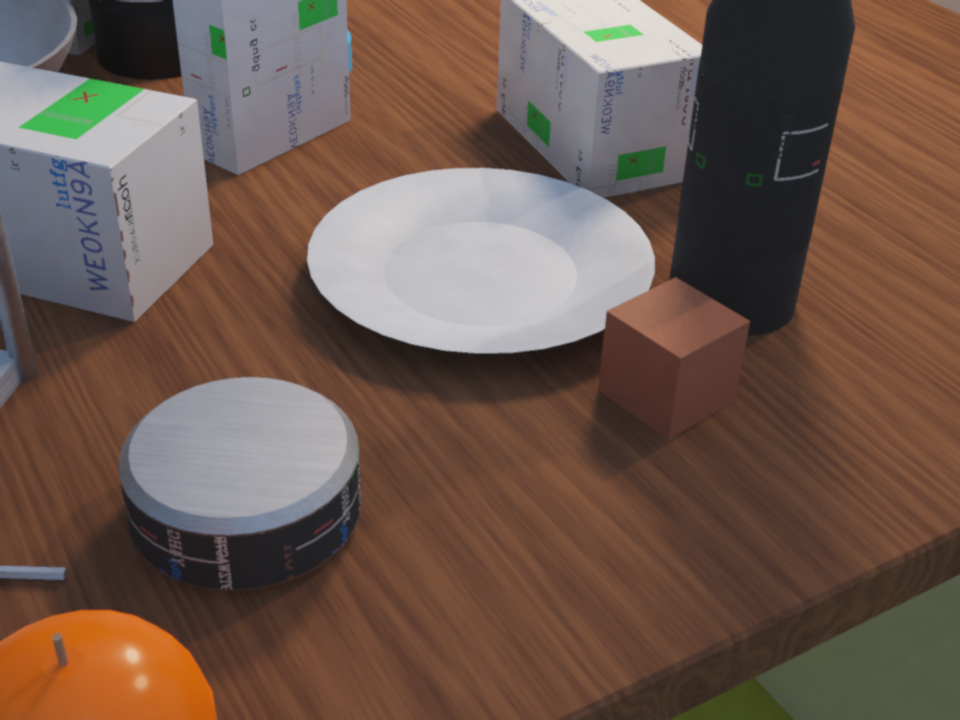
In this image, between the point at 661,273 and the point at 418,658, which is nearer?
the point at 418,658

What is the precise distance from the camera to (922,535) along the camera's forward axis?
479mm

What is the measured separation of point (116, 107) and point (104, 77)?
227 millimetres

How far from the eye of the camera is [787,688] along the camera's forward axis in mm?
1336

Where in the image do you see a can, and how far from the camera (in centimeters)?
[241,483], 43.9 centimeters

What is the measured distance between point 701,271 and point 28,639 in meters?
0.335

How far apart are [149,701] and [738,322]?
0.284m

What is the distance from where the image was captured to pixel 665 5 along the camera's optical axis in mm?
901

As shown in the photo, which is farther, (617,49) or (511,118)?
(511,118)

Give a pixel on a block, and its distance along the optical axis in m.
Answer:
(672,356), 0.498 m

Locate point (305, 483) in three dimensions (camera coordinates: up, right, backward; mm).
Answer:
(-43, -60, -440)

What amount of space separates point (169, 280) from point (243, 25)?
0.471 ft

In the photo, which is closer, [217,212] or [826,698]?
[217,212]

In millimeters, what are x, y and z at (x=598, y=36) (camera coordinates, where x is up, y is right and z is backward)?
(169, 62, -666)

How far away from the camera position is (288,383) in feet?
1.591

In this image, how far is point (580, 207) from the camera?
0.643 meters

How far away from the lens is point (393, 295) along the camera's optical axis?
590mm

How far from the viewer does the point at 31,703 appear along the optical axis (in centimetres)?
32.5

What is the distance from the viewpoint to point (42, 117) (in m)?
0.562
